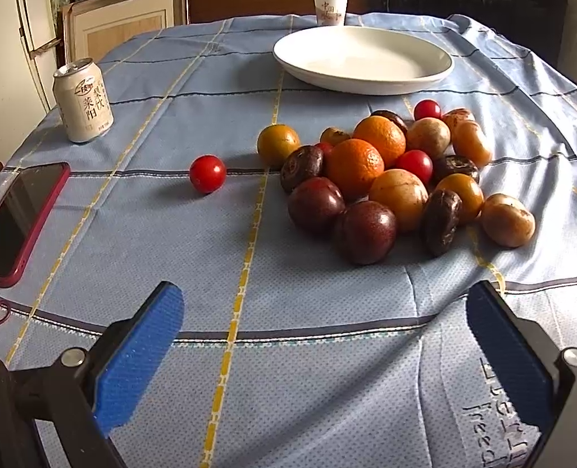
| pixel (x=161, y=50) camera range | 57.3 cm |
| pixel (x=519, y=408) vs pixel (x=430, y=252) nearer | Pixel (x=519, y=408) |
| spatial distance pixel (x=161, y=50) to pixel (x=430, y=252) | 61.8 cm |
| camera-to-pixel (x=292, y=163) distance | 26.2 cm |
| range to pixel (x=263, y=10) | 124.3 cm |
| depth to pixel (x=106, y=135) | 36.4 cm |
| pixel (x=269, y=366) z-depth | 16.5 cm |
